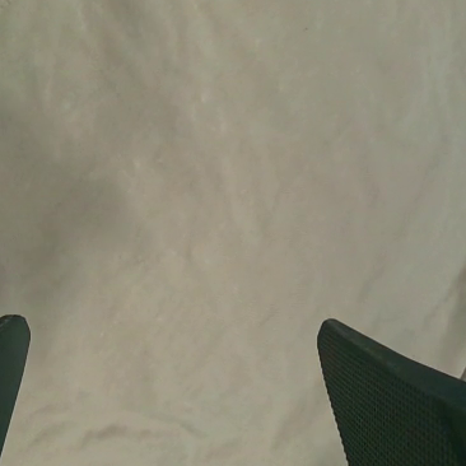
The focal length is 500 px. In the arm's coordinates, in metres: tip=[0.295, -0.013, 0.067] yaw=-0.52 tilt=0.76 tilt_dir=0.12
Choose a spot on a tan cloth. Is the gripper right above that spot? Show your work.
Tan cloth: at (178, 162)
Where the gripper would land: (85, 267)
Offset right in the image: about 0.042 m
Offset up in the image: about 0.034 m
Image right, in the arm's axes = (cos(yaw), sin(yaw)) = (cos(-0.52), sin(-0.52)) = (0.868, -0.497)
Image up, in the arm's axes = (-sin(yaw), cos(yaw)) = (0.497, 0.868)
Move = offset right * image right + offset up * image up = 0.042 * (0.868, -0.497) + 0.034 * (0.497, 0.868) = (0.053, 0.009) m
Goal = tip + move = (0.295, -0.013) + (0.053, 0.009) = (0.348, -0.004) m
Length of the move = sqrt(0.053^2 + 0.009^2) = 0.054 m
Lined up (within 0.02 m)? 0.054 >= 0.02, so no
